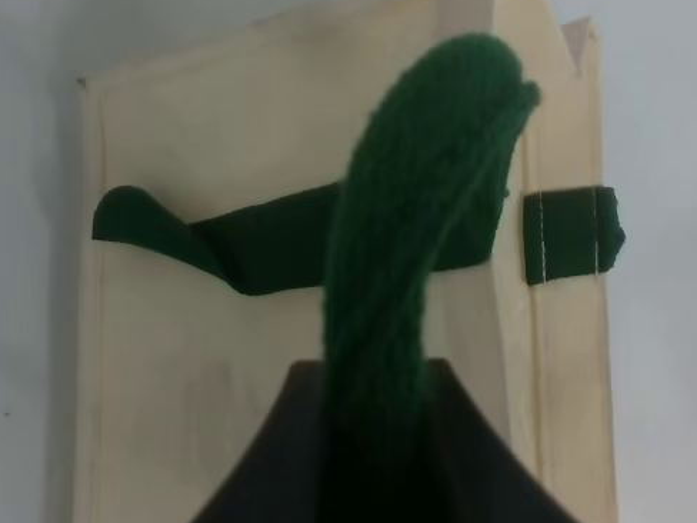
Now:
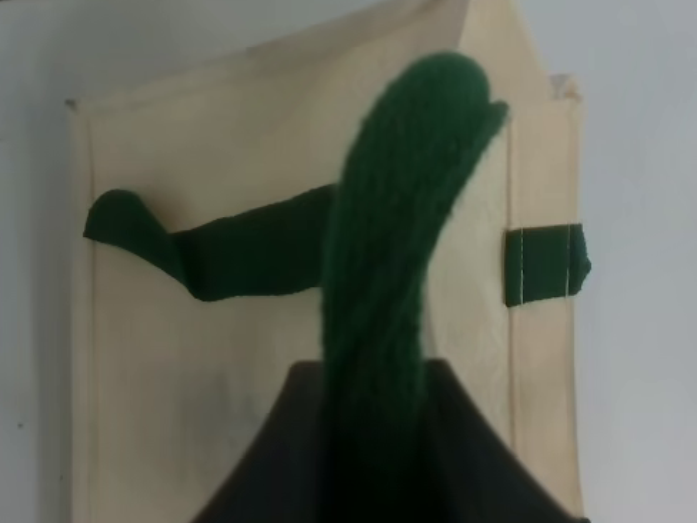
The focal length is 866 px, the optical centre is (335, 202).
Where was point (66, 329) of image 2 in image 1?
[66, 313]
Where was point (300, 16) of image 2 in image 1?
out of view
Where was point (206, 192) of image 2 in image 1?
[211, 171]
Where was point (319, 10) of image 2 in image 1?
out of view
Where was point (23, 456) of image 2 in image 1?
[23, 445]
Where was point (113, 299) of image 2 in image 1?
[115, 283]
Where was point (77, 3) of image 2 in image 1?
out of view
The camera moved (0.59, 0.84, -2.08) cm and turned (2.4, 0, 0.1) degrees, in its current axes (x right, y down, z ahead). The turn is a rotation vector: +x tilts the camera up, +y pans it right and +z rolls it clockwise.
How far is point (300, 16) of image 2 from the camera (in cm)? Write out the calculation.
In image 1: out of view, so can't triangulate
Estimated depth ≈ 52.2 cm
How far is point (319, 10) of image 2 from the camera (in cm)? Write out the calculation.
In image 1: out of view, so can't triangulate
Estimated depth ≈ 52.4 cm
